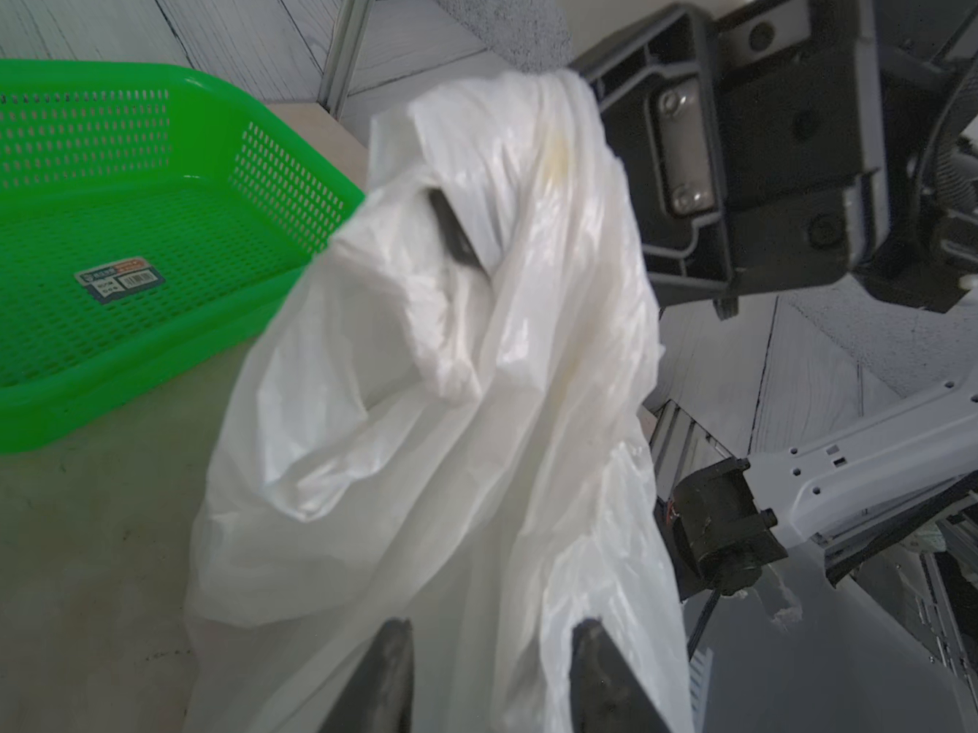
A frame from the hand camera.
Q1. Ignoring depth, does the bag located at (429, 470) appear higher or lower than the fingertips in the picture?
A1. higher

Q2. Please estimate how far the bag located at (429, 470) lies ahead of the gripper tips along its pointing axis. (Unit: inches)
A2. 0.5 inches

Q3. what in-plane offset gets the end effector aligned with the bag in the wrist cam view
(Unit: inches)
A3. left: 0.4 inches, up: 1.0 inches

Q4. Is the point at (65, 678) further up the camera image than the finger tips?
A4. no

